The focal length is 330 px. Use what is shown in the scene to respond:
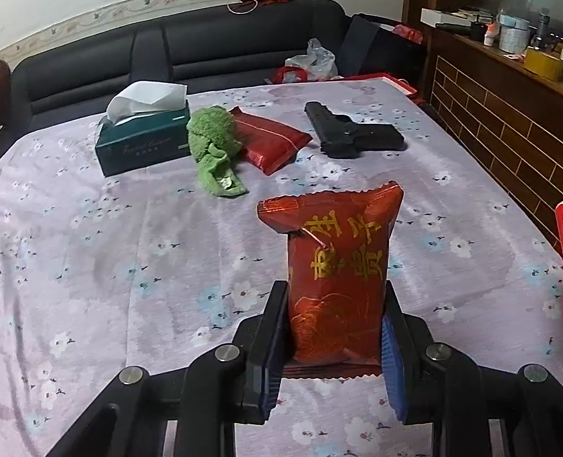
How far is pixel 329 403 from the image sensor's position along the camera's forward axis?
0.196 m

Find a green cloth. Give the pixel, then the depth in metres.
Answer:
[212, 145], 0.381 metres

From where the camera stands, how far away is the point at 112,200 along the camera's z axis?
0.374m

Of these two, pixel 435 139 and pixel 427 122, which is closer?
pixel 435 139

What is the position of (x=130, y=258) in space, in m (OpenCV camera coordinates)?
(-0.153, 0.032, 0.303)

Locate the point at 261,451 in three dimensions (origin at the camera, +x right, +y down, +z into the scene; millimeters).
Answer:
(-19, 143, 174)

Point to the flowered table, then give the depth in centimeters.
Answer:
[70, 277], 28.6 centimeters

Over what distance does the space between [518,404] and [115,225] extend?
1.248ft

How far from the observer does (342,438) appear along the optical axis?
0.177m

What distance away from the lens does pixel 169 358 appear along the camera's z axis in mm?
226

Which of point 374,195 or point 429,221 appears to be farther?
point 429,221

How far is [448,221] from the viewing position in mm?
312

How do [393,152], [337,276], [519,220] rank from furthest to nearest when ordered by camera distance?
[393,152] > [519,220] > [337,276]

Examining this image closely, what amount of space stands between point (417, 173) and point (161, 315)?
33.3 centimetres

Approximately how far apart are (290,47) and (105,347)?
1.354 m

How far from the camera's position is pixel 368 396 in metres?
0.196

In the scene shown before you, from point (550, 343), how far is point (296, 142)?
36.7cm

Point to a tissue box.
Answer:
(144, 139)

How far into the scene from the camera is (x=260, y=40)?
1.225 m

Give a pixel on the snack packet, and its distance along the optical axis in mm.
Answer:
(337, 271), 95 mm

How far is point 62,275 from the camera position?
0.287 meters

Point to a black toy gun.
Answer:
(350,132)
